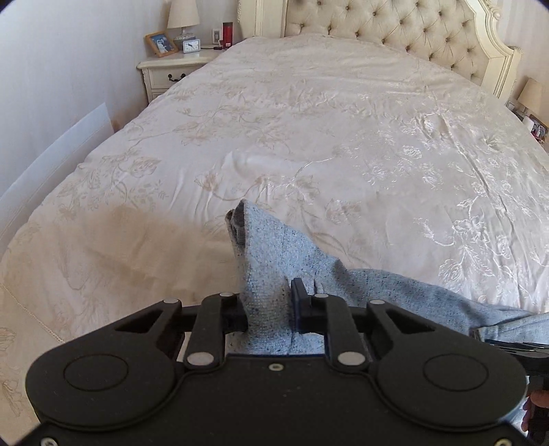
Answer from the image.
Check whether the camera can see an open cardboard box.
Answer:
no
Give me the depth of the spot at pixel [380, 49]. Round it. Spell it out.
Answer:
one hundred nine centimetres
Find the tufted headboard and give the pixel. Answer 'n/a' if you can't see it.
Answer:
[394, 31]
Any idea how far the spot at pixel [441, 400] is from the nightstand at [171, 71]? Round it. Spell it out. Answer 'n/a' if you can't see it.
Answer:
one hundred sixty-nine centimetres
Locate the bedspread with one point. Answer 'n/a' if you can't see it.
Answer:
[343, 137]
